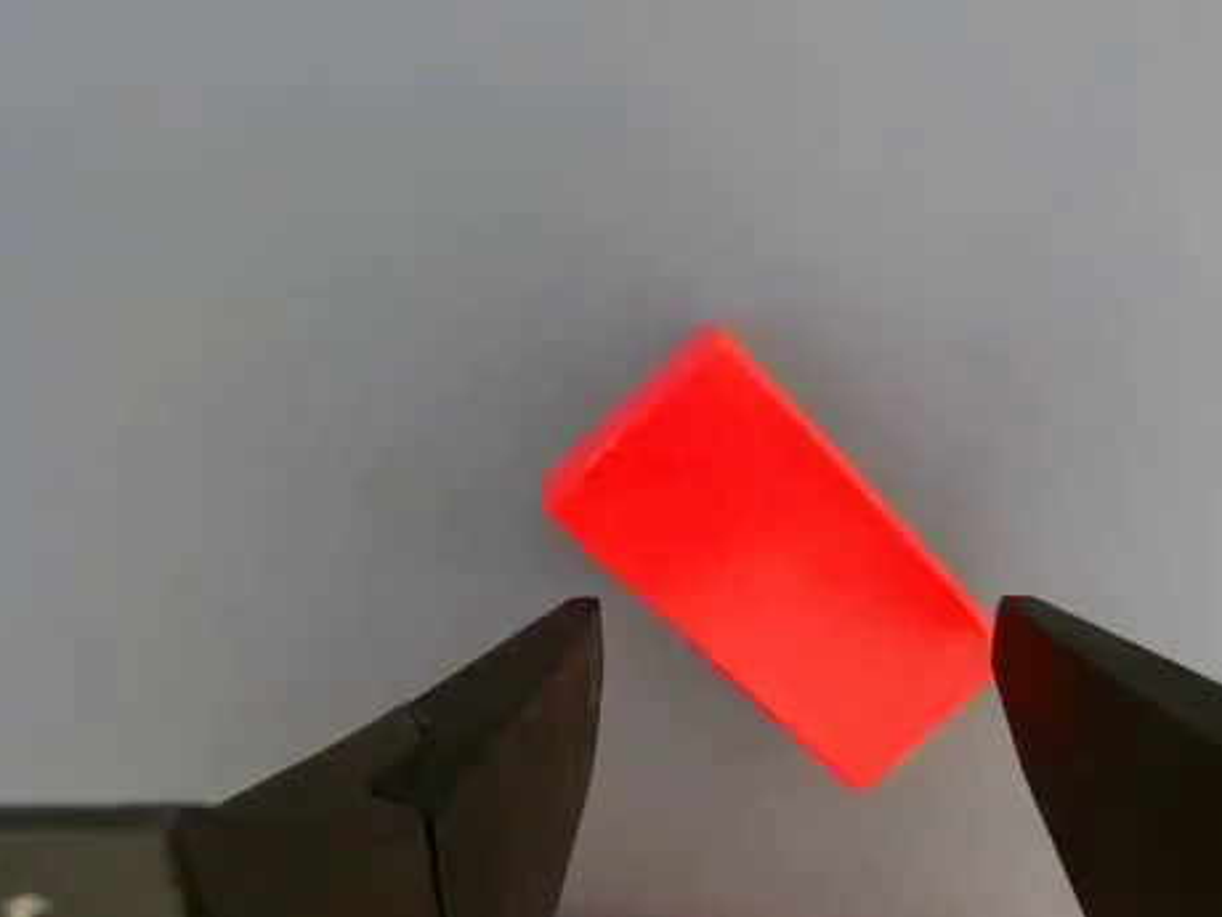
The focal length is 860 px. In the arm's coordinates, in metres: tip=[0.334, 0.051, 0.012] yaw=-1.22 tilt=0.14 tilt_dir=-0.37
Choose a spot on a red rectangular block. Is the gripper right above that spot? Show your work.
Red rectangular block: at (763, 564)
Where the gripper would land: (793, 623)
Gap right in the picture ≈ -0.004 m
Gap up in the picture ≈ 0.009 m
Picture right, in the arm's axes = (cos(yaw), sin(yaw)) = (cos(-1.22), sin(-1.22)) = (0.344, -0.939)
Picture up, in the arm's axes = (-sin(yaw), cos(yaw)) = (0.939, 0.344)
Move = gap right × picture right + gap up × picture up = -0.004 × (0.344, -0.939) + 0.009 × (0.939, 0.344) = (0.007, 0.007) m
Goal = tip + move = (0.334, 0.051) + (0.007, 0.007) = (0.341, 0.058) m
Length of the move = √(0.007² + 0.007²) = 0.010 m
Lined up (within 0.02 m)? 0.010 < 0.02, so yes
